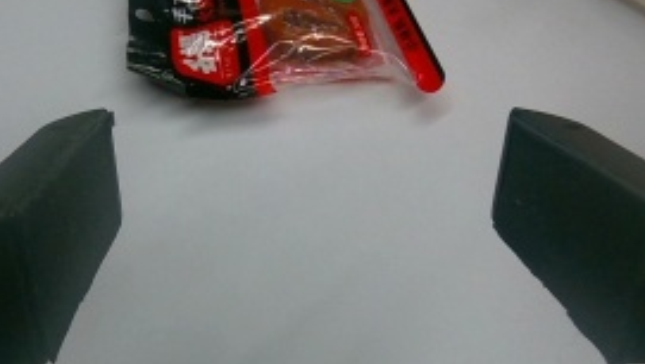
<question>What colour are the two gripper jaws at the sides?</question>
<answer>The gripper jaws are a dark grey, almost black.</answer>
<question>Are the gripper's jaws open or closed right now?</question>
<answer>The jaws are open, with a wide gap between them.</answer>
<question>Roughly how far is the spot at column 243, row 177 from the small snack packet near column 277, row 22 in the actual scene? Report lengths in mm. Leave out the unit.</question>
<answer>87</answer>
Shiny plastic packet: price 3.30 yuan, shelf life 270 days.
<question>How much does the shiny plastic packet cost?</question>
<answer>3.30 yuan</answer>
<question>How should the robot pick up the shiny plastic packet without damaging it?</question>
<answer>It should grip the packet gently, since squeezing too hard could burst the thin plastic or crush what's inside.</answer>
